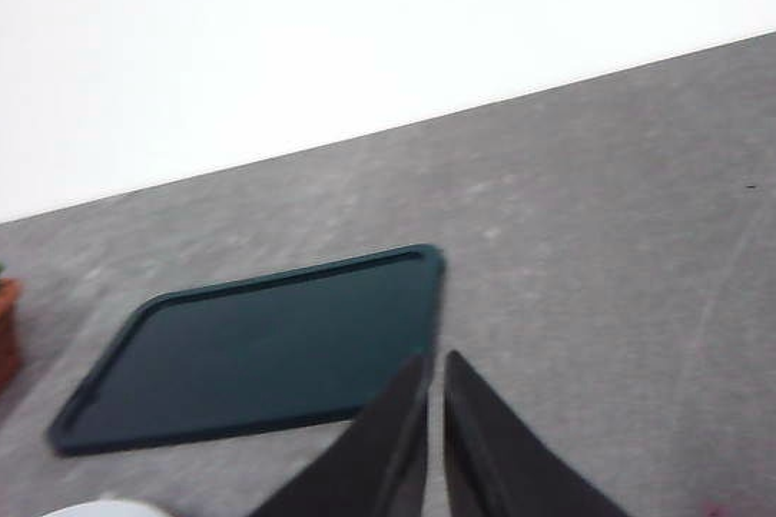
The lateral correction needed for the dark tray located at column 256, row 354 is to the left.
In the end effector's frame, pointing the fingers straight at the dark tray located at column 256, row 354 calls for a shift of 122 millimeters to the left and 179 millimeters down.
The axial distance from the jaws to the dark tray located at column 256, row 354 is 282 millimeters.
